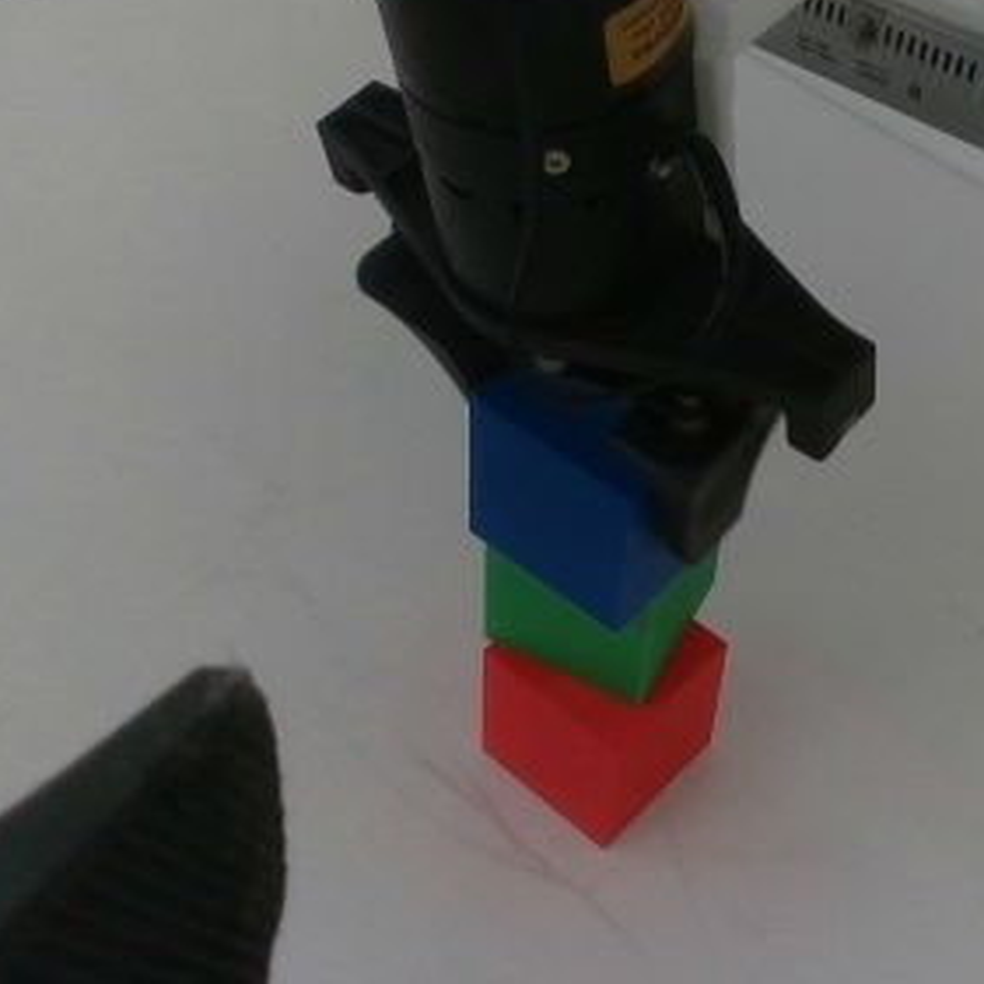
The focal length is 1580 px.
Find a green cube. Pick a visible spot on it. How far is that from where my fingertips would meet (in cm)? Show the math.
Where the fingertips would meet: at (772, 776), depth ~ 11.9 cm
Green cube: at (618, 656), depth ~ 42.0 cm
Forward = object depth - fingertip depth = 42.0 - 11.9 = 30.1 cm
Right of the fingertips ~ -2.4 cm
Down from the fingertips ~ 4.9 cm
Total distance = sqrt(forward**2 + right**2 + down**2) = sqrt(30.1**2 + (-2.4)**2 + 4.9**2) = 30.6 cm
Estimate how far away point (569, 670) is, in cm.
43.9
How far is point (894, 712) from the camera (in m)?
0.509
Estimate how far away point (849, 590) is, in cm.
54.2
